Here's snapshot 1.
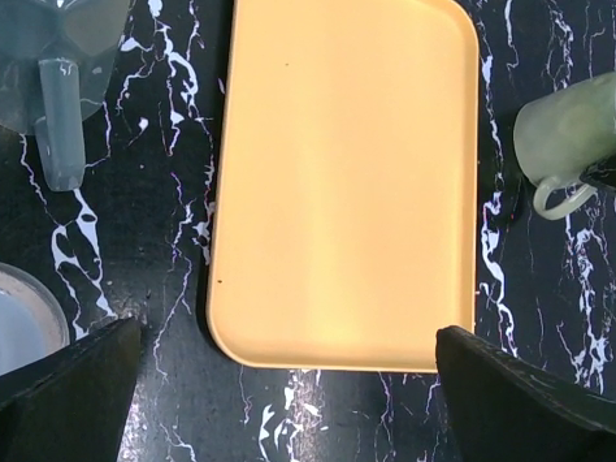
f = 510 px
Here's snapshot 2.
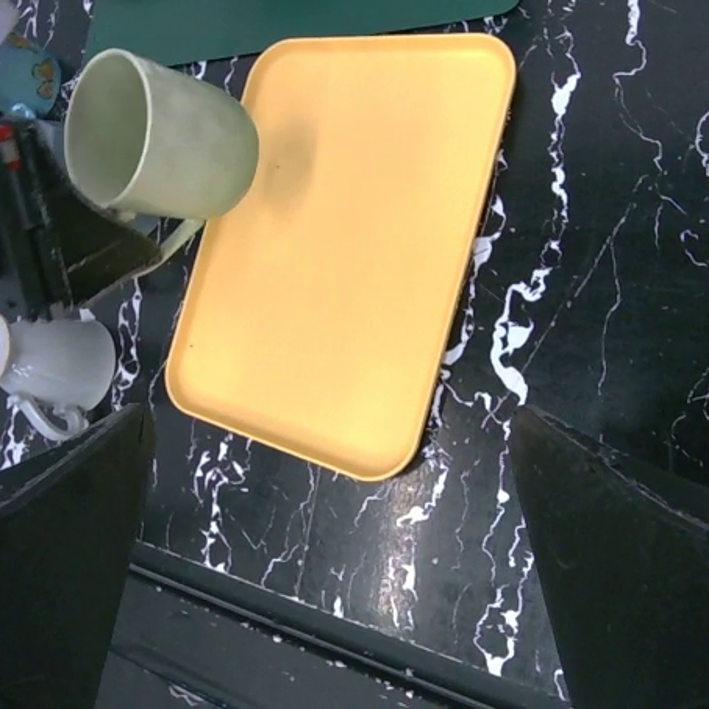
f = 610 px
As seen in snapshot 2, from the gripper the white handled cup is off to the left.
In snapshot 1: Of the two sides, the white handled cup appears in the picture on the right.
